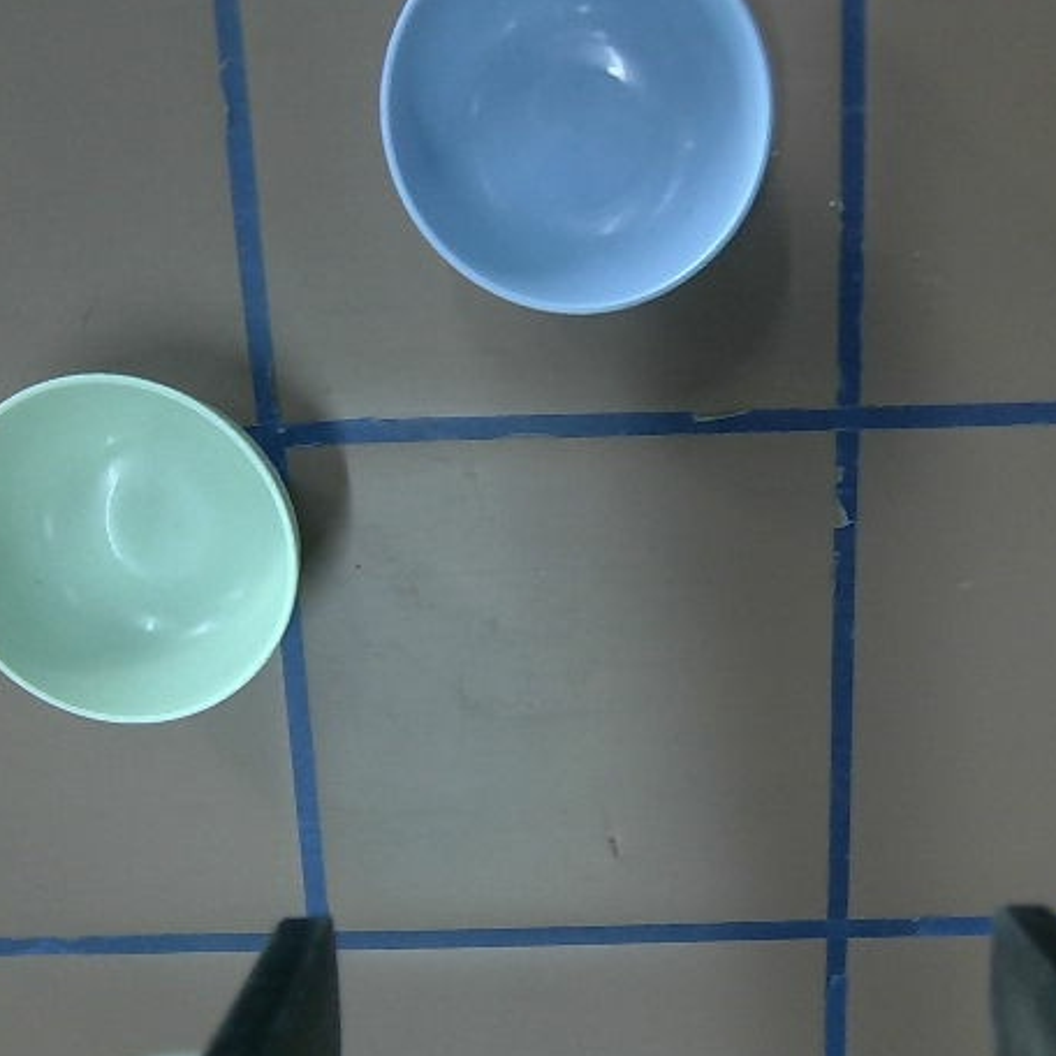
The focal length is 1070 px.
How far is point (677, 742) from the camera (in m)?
0.48
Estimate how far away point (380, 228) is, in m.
0.43
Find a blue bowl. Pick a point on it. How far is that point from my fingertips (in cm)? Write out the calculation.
Where the fingertips would meet: at (656, 936), depth ~ 16.0 cm
Blue bowl: at (575, 135), depth ~ 41.2 cm
Forward = object depth - fingertip depth = 41.2 - 16.0 = 25.2 cm
Right of the fingertips ~ -1.2 cm
Down from the fingertips ~ -21.7 cm
Distance = sqrt(forward**2 + right**2 + down**2) = sqrt(25.2**2 + (-1.2)**2 + (-21.7)**2) = 33.3 cm
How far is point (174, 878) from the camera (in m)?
0.49
